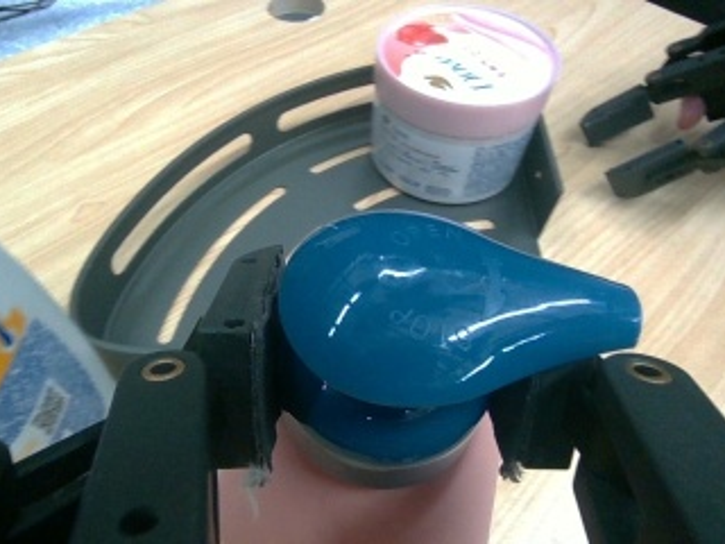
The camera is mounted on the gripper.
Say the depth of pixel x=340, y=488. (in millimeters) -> approximately 85 millimeters
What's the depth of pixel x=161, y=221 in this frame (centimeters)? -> approximately 25.9 centimeters
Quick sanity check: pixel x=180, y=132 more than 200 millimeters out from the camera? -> yes
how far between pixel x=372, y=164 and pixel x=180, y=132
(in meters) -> approximately 0.131 meters
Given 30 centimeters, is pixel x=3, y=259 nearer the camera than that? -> yes
